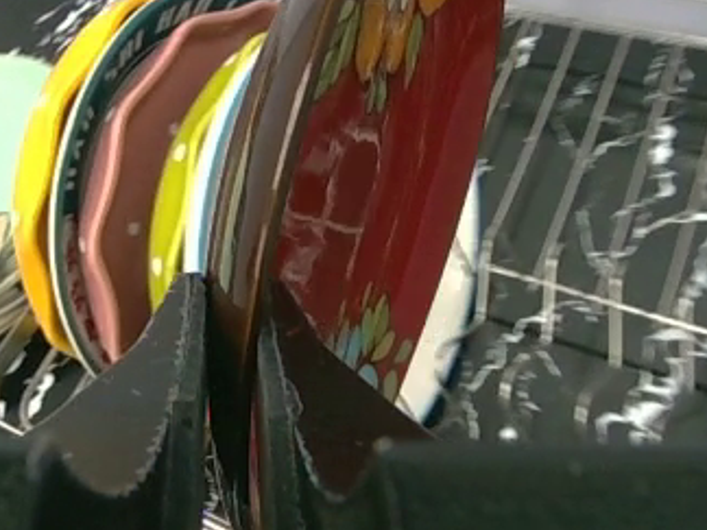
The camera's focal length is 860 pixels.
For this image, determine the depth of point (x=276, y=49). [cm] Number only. 12.2
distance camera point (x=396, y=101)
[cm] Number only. 20.5
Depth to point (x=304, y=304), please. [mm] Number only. 189
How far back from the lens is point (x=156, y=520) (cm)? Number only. 6.7
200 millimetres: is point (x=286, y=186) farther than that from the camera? No
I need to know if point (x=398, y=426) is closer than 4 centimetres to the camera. No
